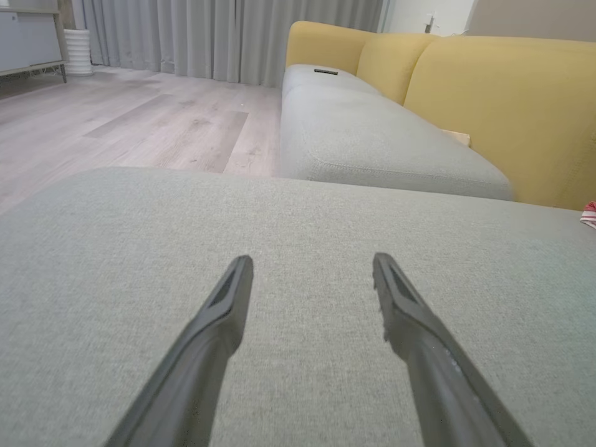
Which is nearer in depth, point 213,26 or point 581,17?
Point 581,17
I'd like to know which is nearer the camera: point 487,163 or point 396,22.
Point 487,163
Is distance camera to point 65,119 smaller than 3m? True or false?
True
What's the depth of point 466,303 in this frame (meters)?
Approx. 0.26m
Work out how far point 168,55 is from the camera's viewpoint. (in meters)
Approx. 3.45m
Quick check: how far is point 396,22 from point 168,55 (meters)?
Approx. 2.43m
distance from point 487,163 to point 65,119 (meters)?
Approx. 2.09m
